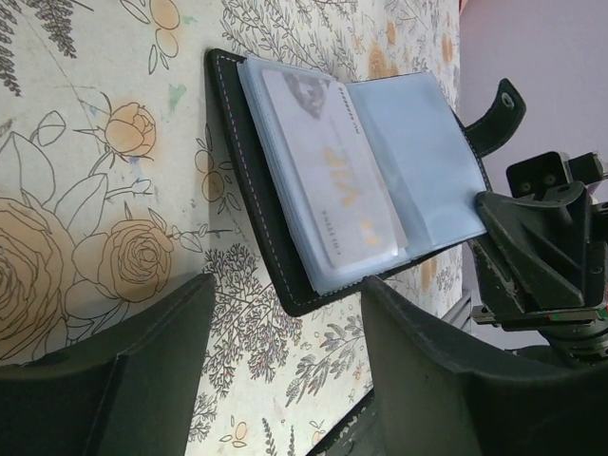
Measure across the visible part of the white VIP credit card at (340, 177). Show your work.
Real span ≈ 9.0 cm
Opposite edges: (301, 74), (373, 264)
Span in the image = √((373 - 301)² + (264 - 74)²) = 203 px
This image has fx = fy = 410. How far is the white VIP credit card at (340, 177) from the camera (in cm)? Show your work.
Depth = focal length · real span / span in the image = 410 · 9.0 / 203 = 18.2 cm
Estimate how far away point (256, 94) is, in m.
0.159
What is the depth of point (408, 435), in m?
0.088
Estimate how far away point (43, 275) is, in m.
0.102
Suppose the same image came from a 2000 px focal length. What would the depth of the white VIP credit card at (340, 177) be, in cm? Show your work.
Depth = focal length · real span / span in the image = 2000 · 9.0 / 203 = 88.7 cm
